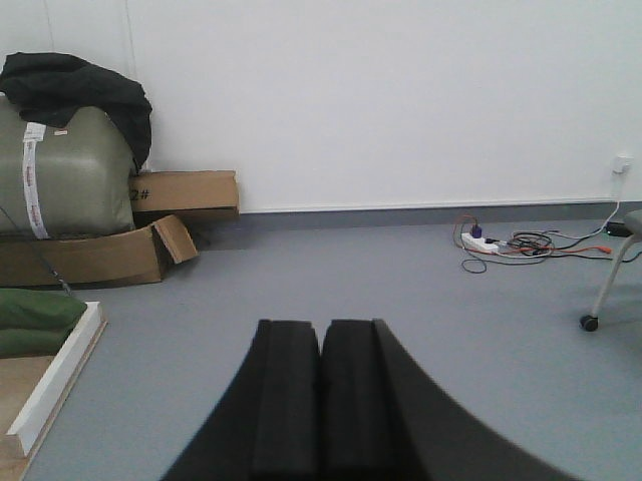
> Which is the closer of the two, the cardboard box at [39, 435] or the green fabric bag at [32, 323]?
the cardboard box
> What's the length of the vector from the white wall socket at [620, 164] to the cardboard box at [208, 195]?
about 215.1 cm
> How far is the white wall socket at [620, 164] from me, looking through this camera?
about 266.4 cm
